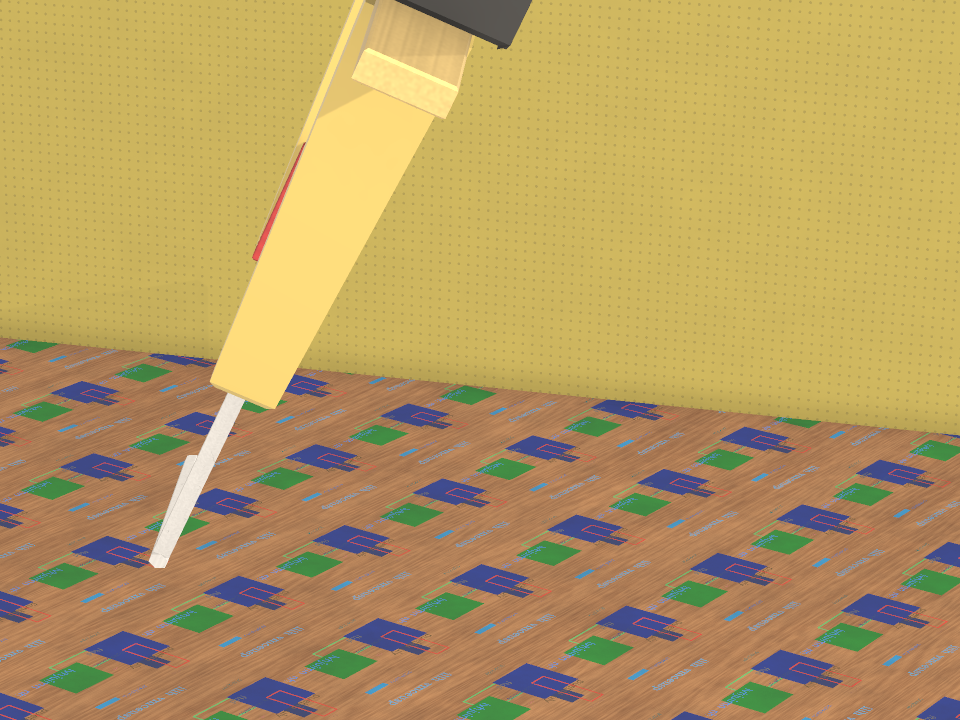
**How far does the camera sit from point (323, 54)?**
12.9 ft.

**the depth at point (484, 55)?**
12.8 ft.

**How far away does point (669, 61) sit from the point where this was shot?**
12.6 ft.

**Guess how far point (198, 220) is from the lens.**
13.3 ft.

